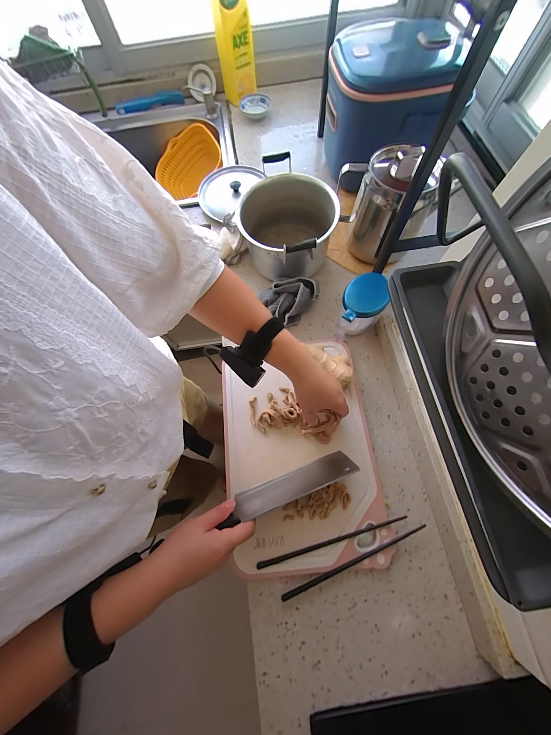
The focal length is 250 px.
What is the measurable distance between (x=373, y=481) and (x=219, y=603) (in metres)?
1.490

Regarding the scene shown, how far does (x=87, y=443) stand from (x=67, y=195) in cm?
16.9

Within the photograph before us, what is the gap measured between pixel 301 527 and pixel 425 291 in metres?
0.377

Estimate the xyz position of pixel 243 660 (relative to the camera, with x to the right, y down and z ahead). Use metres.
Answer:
(-0.143, 1.314, 1.120)

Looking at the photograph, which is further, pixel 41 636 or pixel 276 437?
pixel 276 437

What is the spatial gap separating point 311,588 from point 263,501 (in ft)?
0.507

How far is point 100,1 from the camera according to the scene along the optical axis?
63.2 cm

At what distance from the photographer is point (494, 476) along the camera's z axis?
206 millimetres

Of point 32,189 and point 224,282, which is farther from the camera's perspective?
point 224,282

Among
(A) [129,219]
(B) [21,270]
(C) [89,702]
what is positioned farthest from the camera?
(C) [89,702]

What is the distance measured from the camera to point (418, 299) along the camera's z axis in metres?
0.287

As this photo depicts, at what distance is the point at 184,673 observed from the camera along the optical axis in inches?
42.94

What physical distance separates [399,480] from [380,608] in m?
0.178

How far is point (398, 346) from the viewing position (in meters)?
0.445

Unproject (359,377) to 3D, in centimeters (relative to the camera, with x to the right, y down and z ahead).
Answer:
(16.0, 1.9, 47.7)

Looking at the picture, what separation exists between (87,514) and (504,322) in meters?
0.362

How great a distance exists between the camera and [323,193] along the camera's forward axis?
0.501 metres

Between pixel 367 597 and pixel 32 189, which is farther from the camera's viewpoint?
pixel 367 597

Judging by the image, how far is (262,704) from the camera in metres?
0.334

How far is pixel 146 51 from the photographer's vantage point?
2.372ft

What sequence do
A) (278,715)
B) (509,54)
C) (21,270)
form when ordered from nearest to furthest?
(21,270) < (278,715) < (509,54)

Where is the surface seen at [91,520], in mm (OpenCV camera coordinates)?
(-147, 122, 199)

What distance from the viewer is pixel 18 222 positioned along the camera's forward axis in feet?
0.445
